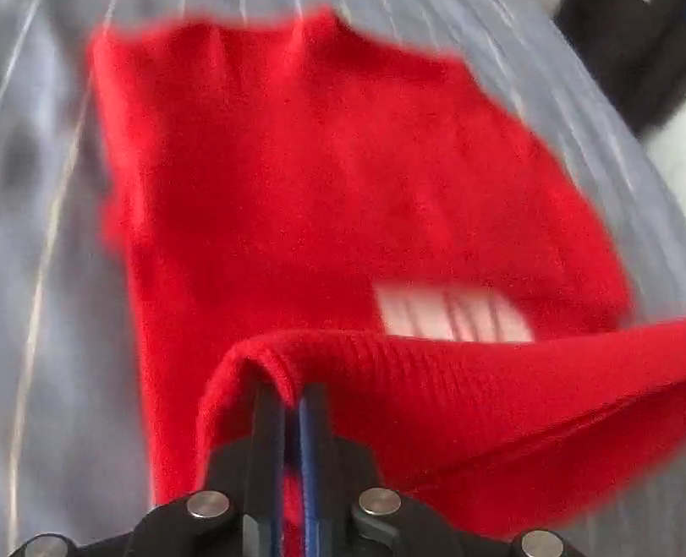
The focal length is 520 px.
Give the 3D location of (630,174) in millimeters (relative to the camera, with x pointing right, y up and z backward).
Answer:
(362, 125, -570)

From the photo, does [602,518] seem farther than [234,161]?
Yes

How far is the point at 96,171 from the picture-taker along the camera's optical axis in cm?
22.0

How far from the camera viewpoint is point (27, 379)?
0.162 m

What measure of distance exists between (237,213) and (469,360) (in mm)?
133

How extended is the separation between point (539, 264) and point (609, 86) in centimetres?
176.3

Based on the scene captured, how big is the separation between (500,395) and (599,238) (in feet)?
1.018

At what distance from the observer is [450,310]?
0.281m

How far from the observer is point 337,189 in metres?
0.280

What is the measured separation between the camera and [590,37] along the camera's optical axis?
5.293ft

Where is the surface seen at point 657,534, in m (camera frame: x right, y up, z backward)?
(0.249, -0.197, -0.314)

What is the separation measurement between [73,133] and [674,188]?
2.268 meters

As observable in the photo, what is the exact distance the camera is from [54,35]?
0.243 metres

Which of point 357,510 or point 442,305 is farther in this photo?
point 442,305

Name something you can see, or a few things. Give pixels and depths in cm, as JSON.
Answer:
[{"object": "sweater", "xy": [333, 180], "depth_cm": 28.2}]

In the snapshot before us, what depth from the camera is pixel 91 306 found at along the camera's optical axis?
0.189 meters

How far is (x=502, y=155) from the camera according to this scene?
401mm

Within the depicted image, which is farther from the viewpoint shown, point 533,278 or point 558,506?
point 533,278
